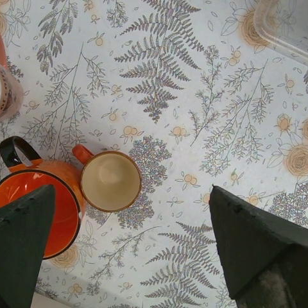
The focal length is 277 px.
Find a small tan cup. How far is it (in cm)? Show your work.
Location: (110, 182)
Opposite edges: (104, 151), (117, 210)
Span in pixels = √((117 - 104)² + (210 - 151)²) = 60 px
Real span ≈ 6.4 cm
Depth = focal length · real span / span in pixels = 277 · 6.4 / 60 = 29.5 cm
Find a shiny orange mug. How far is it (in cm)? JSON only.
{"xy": [67, 208], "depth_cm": 27.4}
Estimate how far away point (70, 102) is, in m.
0.329
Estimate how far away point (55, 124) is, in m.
0.332
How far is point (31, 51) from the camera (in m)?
0.319
